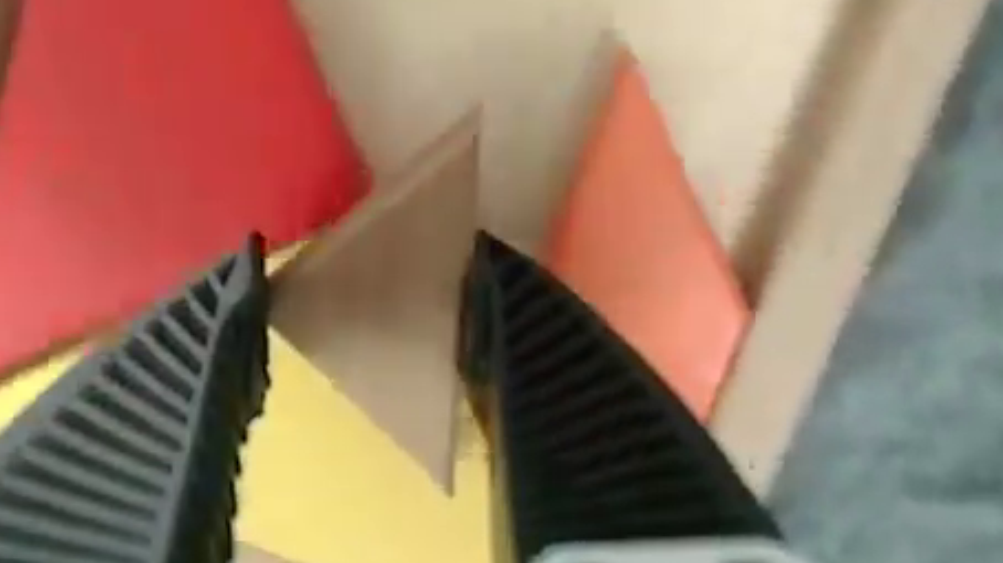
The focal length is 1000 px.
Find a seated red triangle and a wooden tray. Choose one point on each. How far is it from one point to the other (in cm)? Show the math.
Seated red triangle: at (157, 113), depth ≈ 12.6 cm
Wooden tray: at (935, 49), depth ≈ 11.3 cm
Offset across the image ≈ 9.1 cm
Depth offset = 12.6 - 11.3 = 1.3 cm
Total distance = √(offset across the image² + depth offset²) = √(9.1² + 1.3²) = 9.2 cm
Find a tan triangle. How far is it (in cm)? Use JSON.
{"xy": [398, 332], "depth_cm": 12.1}
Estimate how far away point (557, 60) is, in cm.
12.5
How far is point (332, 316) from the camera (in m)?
0.121
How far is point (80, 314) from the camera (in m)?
0.133
